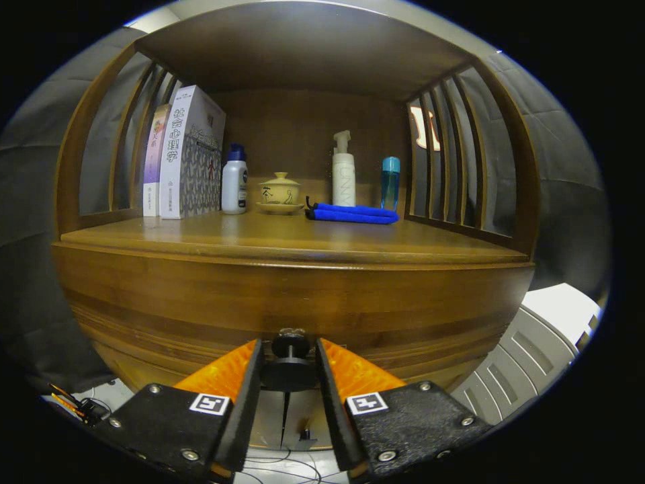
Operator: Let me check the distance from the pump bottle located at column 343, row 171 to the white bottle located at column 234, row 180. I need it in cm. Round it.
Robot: Somewhere around 20 centimeters.
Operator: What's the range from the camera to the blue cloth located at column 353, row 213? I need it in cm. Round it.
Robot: 33 centimeters from the camera.
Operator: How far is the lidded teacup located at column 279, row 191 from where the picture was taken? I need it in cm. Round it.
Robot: Estimated at 35 centimeters.
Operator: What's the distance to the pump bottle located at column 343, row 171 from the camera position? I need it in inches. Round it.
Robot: Depth: 16 inches.
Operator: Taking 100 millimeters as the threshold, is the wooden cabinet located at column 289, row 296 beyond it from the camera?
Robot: yes
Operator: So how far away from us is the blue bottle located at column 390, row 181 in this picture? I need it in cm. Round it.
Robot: Looks like 40 centimeters.
